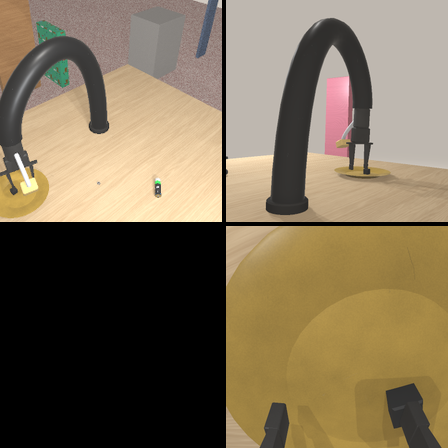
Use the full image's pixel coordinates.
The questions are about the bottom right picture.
Please determine how far apart the plate @ (364, 332) and the cube @ (400, 401) are. Give it in inches. Just the number. Answer: 1.8
For this image, determine the depth of the plate @ (364, 332). Give it in inches. Just the number. Answer: 3.9
Please compute the straight-line distance between point (244, 444) and point (412, 393). Give it in inches. Just the number. Answer: 6.1
Which object lies further away from the lens, point (244, 444) or the cube @ (400, 401)? Answer: point (244, 444)
Would point (374, 257) be farther from the viewpoint than point (383, 403)? Answer: No
